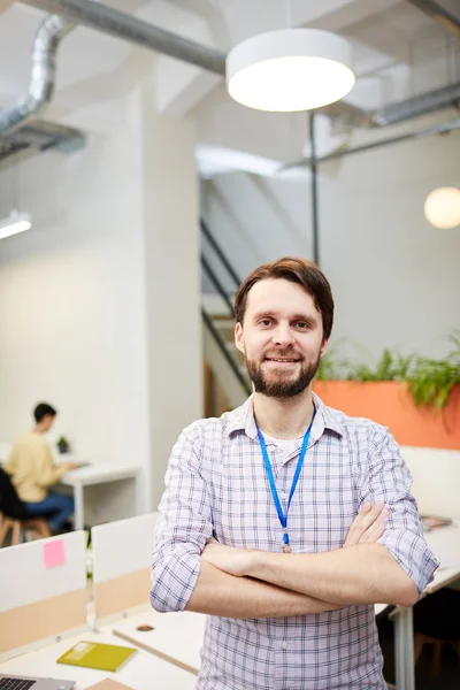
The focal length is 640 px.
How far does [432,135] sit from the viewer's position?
5.87 meters

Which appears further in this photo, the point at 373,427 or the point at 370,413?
the point at 370,413

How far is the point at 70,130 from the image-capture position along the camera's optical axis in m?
5.38

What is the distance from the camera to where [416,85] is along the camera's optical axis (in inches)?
222

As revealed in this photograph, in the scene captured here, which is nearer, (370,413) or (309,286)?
(309,286)

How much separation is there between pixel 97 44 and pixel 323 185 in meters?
2.76

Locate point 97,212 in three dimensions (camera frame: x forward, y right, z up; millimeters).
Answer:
(5508, -1147, 1147)

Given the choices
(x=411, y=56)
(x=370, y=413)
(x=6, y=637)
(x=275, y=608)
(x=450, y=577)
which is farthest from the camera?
(x=411, y=56)

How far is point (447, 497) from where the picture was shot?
3.96 meters

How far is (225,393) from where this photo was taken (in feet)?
23.0

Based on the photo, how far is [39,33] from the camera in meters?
4.06

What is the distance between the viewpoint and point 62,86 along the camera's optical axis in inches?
194

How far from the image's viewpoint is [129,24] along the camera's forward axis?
3645 mm

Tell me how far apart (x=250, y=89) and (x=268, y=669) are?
6.85 ft

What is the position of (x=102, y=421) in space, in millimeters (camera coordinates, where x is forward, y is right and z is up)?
(5562, -1108, -667)

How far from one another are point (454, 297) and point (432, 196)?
953mm

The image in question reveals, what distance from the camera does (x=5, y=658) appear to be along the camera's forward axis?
6.84 feet

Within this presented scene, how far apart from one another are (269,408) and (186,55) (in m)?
3.21

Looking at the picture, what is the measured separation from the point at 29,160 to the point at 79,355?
7.05 feet

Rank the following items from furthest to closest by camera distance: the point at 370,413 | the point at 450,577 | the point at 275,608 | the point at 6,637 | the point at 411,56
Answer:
the point at 411,56 → the point at 370,413 → the point at 450,577 → the point at 6,637 → the point at 275,608

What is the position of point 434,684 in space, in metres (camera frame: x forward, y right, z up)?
(3.18, 1.02, -1.69)

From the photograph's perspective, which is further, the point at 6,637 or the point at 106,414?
the point at 106,414

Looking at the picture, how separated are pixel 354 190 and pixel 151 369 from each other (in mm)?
2995
